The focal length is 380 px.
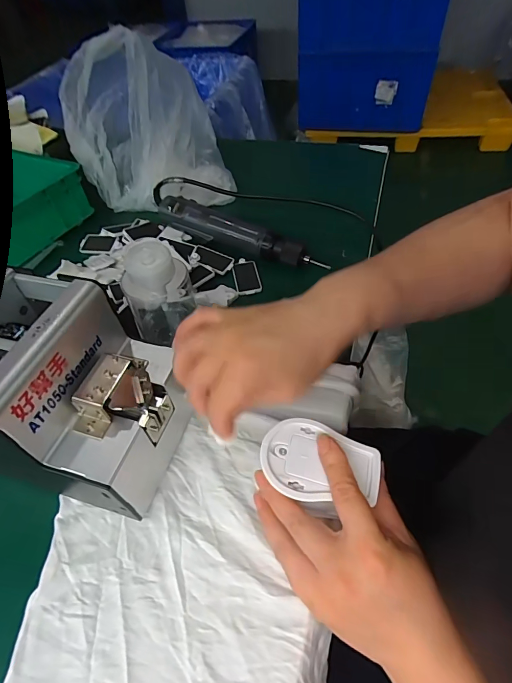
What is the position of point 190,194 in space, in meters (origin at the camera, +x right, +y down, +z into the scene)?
(-0.103, -0.232, 0.593)

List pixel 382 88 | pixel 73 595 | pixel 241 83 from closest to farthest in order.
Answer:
1. pixel 73 595
2. pixel 241 83
3. pixel 382 88

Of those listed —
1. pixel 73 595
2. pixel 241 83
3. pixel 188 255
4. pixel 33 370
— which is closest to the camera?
pixel 33 370

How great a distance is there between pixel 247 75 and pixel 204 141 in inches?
22.03

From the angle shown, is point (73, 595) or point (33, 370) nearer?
point (33, 370)

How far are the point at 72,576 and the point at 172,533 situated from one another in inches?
3.13

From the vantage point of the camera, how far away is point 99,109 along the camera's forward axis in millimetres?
574

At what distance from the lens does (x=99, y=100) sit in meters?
0.57

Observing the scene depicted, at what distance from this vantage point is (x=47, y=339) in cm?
26.0

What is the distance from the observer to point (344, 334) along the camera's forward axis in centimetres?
27.7

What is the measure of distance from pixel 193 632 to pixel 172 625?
0.62 inches

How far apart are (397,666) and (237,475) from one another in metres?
0.17

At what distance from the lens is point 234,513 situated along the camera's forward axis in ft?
1.02

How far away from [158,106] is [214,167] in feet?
0.40

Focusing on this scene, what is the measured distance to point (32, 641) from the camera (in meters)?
0.27

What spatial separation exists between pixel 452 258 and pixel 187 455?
280 mm

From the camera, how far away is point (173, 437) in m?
0.35

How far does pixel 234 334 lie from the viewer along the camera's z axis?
0.890 feet

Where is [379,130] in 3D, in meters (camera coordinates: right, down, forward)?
(0.648, -1.103, 1.974)

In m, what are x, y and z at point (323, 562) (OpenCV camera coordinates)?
(0.044, 0.145, 0.248)

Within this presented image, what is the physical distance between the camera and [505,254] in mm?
294

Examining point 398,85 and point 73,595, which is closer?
point 73,595

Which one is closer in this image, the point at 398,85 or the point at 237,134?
the point at 237,134
